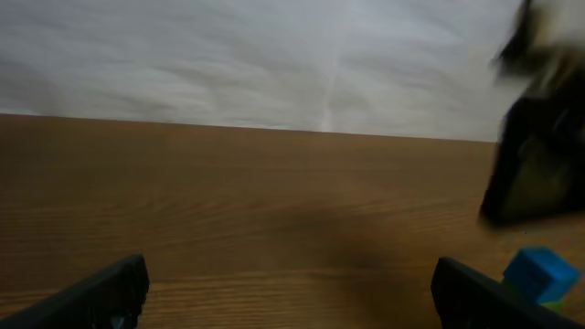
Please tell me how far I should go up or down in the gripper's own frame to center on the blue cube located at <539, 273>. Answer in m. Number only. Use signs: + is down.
0.088
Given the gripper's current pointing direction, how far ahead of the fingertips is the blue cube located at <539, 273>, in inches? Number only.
3.7
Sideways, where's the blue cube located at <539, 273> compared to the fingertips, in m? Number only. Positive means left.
-0.175
